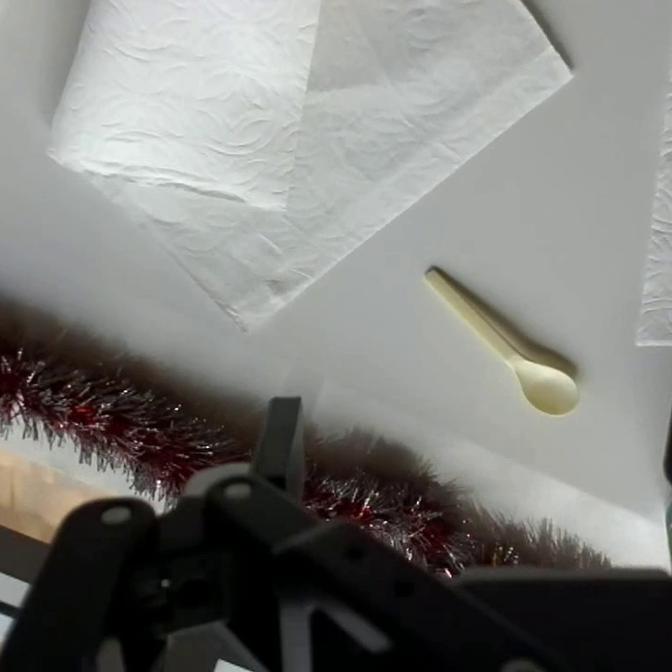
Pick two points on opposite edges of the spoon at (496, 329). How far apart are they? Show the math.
True span ≈ 14.5 cm
Edge pixels: (435, 267), (574, 407)
Span in the image = √((574 - 435)² + (407 - 267)²) = 197 px
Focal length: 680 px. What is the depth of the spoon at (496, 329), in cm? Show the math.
Depth = focal length × true span / span in the image = 680 × 14.5 / 197 = 50.1 cm
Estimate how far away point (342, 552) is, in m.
0.093
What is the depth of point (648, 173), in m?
0.405
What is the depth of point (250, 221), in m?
0.465
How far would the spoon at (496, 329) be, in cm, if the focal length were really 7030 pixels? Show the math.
Depth = focal length × true span / span in the image = 7030 × 14.5 / 197 = 517.4 cm
